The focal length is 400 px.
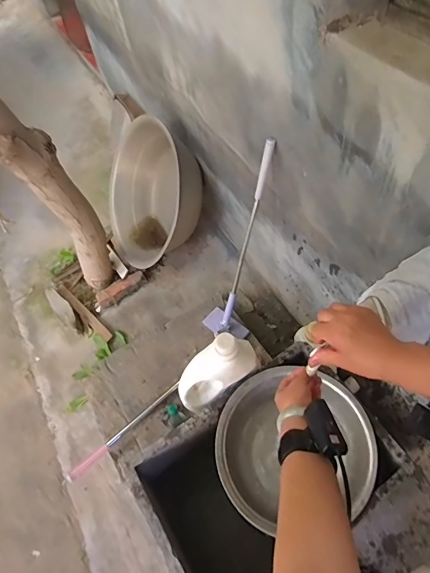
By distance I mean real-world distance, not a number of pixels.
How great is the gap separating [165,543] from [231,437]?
295 millimetres

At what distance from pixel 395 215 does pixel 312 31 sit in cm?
38.8

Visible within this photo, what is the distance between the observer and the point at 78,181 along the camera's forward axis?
248.6 cm

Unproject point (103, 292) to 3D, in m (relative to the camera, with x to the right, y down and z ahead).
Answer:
(-0.512, 0.021, 1.889)

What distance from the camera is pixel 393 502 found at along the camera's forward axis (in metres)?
1.29

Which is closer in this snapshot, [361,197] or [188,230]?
[361,197]

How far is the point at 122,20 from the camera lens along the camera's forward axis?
1.68m

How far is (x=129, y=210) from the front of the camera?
199.8 centimetres

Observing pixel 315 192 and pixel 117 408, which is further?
pixel 117 408

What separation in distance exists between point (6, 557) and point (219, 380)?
105.5cm

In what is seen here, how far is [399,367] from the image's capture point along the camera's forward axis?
47.7 cm

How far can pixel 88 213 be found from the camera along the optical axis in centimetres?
157.1

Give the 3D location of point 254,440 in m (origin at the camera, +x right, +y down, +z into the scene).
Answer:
(0.114, 0.434, 1.164)

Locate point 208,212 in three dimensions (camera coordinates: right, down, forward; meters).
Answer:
(-0.032, -0.369, 1.942)

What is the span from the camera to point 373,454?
3.374 feet

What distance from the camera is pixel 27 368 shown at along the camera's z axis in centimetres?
188.9

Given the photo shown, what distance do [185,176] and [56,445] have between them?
3.992ft

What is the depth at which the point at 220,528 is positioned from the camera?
3.748 feet

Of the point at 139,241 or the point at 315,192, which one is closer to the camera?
the point at 315,192

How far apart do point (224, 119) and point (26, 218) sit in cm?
149.8

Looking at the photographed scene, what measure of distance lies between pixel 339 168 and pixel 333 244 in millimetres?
254

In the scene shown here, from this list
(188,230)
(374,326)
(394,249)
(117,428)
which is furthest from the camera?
(188,230)

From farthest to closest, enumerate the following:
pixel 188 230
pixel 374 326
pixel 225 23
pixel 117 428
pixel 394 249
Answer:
pixel 188 230 > pixel 117 428 > pixel 225 23 > pixel 394 249 > pixel 374 326
